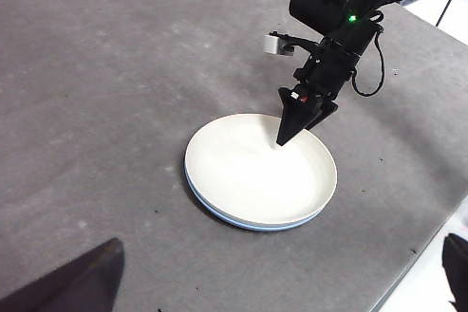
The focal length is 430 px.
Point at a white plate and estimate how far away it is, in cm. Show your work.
Location: (251, 173)
Edge pixels: (189, 142), (328, 203)
Size in pixels = √((328 − 189)² + (203 − 142)²) = 152 px
Physical size ≈ 20.1 cm
Depth = focal length × physical size / size in pixels = 430 × 20.1 / 152 = 56.9 cm
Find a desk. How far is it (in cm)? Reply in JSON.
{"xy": [87, 87], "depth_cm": 64.3}
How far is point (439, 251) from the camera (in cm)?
57.4
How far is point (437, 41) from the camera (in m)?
1.004
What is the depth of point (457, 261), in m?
0.111
